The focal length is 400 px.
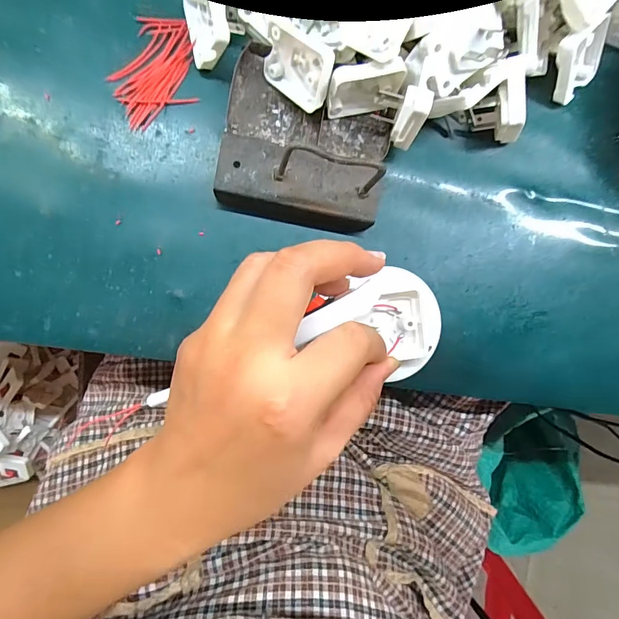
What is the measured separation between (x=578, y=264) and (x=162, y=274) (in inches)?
12.44

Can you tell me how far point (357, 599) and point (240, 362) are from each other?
211 millimetres

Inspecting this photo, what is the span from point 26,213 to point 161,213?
8.6 centimetres

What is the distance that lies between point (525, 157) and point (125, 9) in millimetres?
304

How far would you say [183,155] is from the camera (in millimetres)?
276

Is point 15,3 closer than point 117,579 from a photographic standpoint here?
No

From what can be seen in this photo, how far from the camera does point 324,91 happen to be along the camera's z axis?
0.25 metres

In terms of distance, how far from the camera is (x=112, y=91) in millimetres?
266

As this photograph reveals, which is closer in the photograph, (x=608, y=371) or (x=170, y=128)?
(x=170, y=128)

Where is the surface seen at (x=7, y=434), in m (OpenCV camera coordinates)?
(-0.465, 0.192, 0.614)

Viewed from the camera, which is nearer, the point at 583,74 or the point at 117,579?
the point at 117,579

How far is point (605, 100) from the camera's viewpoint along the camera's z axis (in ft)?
1.03

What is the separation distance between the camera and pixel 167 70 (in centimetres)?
26.8

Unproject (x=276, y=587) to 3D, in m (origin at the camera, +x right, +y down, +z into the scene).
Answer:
(-0.021, 0.179, 0.257)

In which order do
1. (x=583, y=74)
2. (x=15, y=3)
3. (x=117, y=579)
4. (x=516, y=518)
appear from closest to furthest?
(x=117, y=579) < (x=15, y=3) < (x=583, y=74) < (x=516, y=518)

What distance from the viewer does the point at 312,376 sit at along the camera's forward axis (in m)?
0.15

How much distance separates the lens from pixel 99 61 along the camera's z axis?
264mm

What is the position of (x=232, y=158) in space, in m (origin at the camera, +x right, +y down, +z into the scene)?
(-0.050, -0.098, 0.259)

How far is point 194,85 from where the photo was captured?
0.27 metres

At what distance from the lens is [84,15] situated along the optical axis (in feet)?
0.86

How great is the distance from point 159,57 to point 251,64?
0.06 m

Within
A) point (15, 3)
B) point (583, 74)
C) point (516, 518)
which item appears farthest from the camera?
point (516, 518)

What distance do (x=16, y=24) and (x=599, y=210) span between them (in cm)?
43.2
